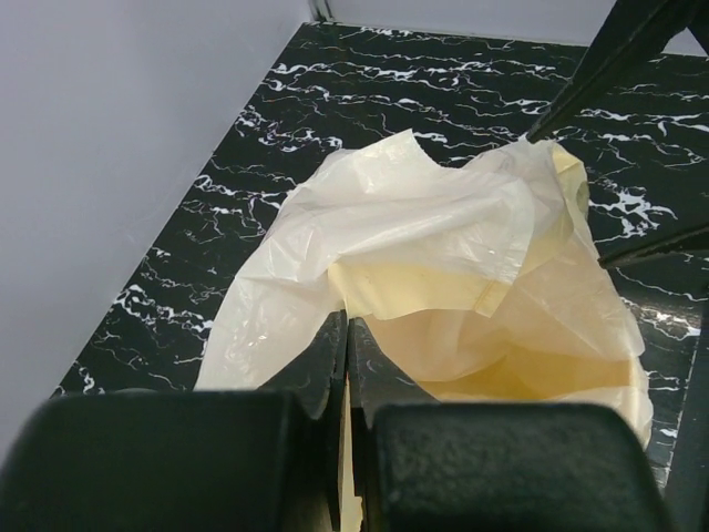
Question: whether the spot at (647, 221) is farther from the viewer than the spot at (655, 28)
A) No
B) Yes
Answer: B) Yes

Question: whether the spot at (324, 34) is farther from the viewer than the spot at (41, 336)
A) No
B) Yes
Answer: B) Yes

Question: whether the spot at (94, 176) is farther from the viewer than the spot at (180, 142)
A) No
B) Yes
Answer: A) No

Question: Compute the depth of the spot at (82, 226) in camera coordinates.
A) 95.0 centimetres
B) 56.7 centimetres
Answer: B) 56.7 centimetres

Question: How far from the spot at (647, 221) is the spot at (82, 226)?
A) 18.0 centimetres
B) 28.3 centimetres
C) 44.5 centimetres
D) 70.0 centimetres
Answer: D) 70.0 centimetres

Question: distance from the spot at (655, 28) to the spot at (94, 176)?
A) 60.6 centimetres
B) 121.6 centimetres
C) 244.0 centimetres
Answer: A) 60.6 centimetres

